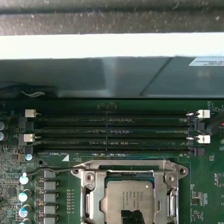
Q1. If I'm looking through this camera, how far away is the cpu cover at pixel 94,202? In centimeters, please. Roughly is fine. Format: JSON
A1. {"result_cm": 18}

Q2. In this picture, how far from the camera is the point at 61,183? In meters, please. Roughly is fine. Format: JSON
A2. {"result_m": 0.19}

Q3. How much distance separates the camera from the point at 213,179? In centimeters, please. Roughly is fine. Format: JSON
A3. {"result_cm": 19}

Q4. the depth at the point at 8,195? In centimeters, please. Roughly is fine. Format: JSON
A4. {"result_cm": 19}

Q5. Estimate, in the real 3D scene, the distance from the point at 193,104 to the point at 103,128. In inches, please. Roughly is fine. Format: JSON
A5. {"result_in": 3}

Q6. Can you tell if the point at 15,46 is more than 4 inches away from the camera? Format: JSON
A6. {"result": false}

